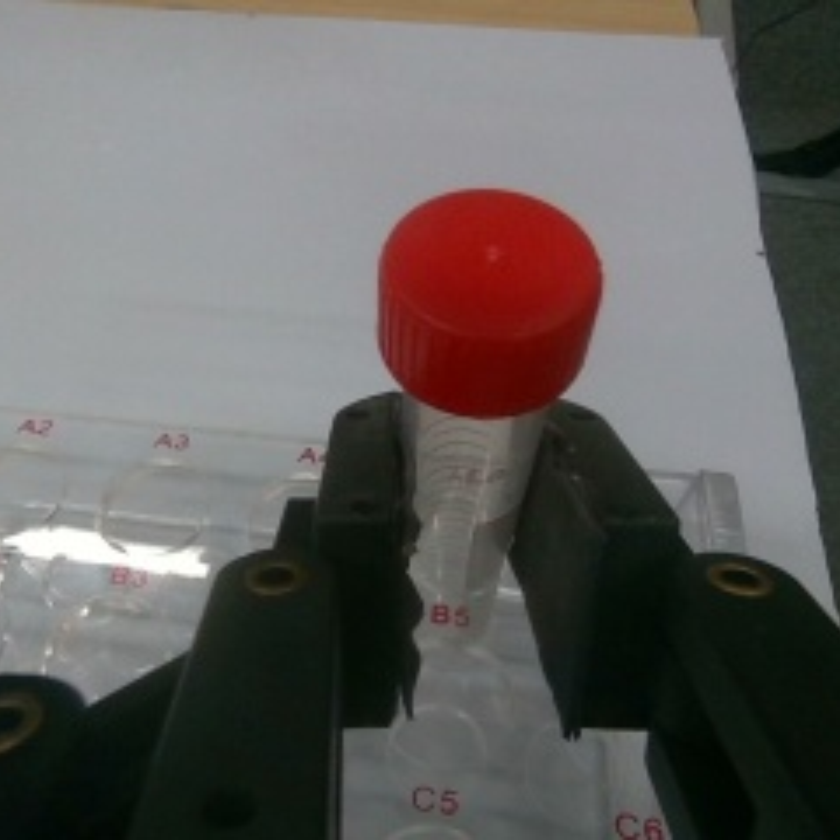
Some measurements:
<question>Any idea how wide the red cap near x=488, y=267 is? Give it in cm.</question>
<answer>1.7 cm</answer>
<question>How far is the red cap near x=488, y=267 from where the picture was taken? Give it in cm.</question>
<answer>6.1 cm or so.</answer>
